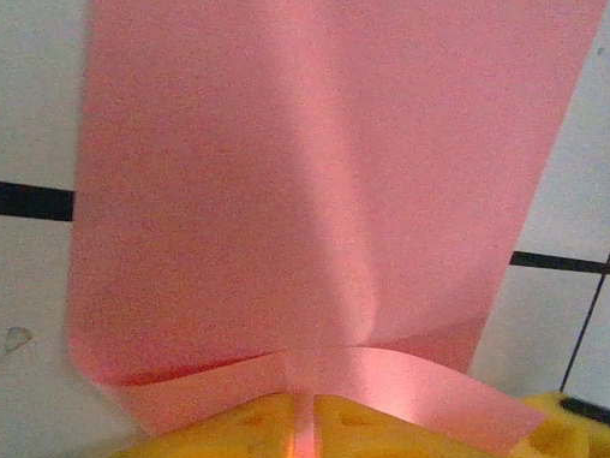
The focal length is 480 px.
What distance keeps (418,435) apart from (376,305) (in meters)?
0.031

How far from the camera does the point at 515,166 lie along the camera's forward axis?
0.384ft

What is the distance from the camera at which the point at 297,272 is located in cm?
8.4

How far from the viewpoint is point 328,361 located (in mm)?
94

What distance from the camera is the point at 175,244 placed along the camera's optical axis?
69 mm

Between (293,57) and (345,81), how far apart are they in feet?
0.036

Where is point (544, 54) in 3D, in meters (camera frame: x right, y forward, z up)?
(0.055, 0.111, 0.040)

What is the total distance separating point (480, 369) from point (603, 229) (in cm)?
6.7

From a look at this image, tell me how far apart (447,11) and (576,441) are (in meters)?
0.103

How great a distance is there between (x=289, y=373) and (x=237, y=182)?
0.038 meters

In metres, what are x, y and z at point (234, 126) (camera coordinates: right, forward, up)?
(-0.010, 0.070, 0.015)

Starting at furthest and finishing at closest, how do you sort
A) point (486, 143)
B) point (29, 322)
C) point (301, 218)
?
point (486, 143), point (301, 218), point (29, 322)

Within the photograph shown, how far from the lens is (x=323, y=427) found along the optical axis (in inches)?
2.96

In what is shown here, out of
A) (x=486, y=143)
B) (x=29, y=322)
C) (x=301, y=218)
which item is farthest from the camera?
(x=486, y=143)

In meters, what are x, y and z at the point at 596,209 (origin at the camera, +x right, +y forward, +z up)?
(0.091, 0.151, 0.006)

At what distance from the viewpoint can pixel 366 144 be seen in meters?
0.086

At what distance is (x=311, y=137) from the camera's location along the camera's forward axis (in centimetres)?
7.8

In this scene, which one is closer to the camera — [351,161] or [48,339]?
[48,339]

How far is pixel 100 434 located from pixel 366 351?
2.10 inches

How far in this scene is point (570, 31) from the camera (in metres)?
0.115

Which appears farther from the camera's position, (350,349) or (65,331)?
(350,349)

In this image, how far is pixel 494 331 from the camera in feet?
0.436
